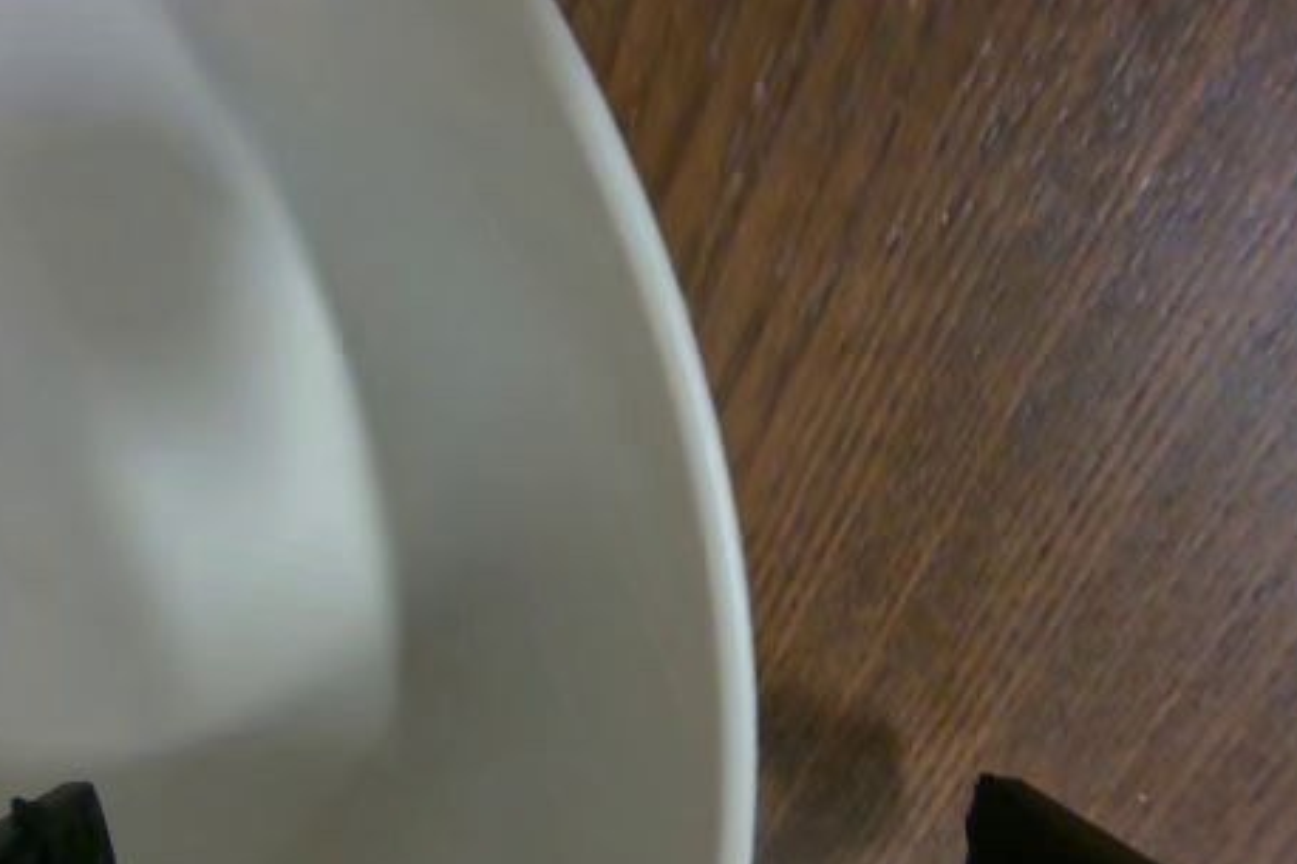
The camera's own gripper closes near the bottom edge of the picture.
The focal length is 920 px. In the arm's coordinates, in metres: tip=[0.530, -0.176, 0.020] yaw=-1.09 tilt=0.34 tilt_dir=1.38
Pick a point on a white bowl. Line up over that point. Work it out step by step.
White bowl: pixel (174, 485)
Spot straight below the gripper: (561, 741)
Offset right in the image ≈ -0.054 m
Offset up in the image ≈ 0.029 m
Image right, in the arm's axes = (cos(yaw), sin(yaw)) = (cos(-1.09), sin(-1.09)) = (0.462, -0.887)
Image up, in the arm's axes = (-sin(yaw), cos(yaw)) = (0.887, 0.462)
Move = offset right * image right + offset up * image up = -0.054 * (0.462, -0.887) + 0.029 * (0.887, 0.462) = (0.001, 0.061) m
Goal = tip + move = (0.530, -0.176) + (0.001, 0.061) = (0.531, -0.115) m
Length of the move = sqrt(0.001^2 + 0.061^2) = 0.061 m
Lined up before the move (within 0.02 m)? 0.061 >= 0.02, so no
